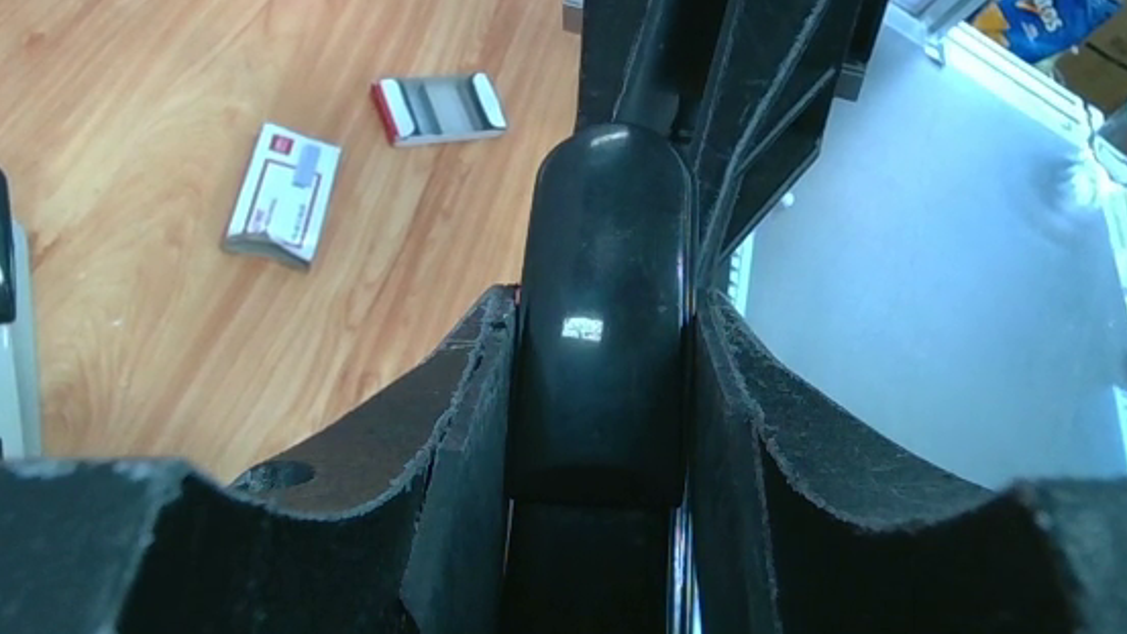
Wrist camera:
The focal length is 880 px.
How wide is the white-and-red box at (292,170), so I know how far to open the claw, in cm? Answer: 3.8 centimetres.
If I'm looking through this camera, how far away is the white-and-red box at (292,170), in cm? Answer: 42.2 centimetres.
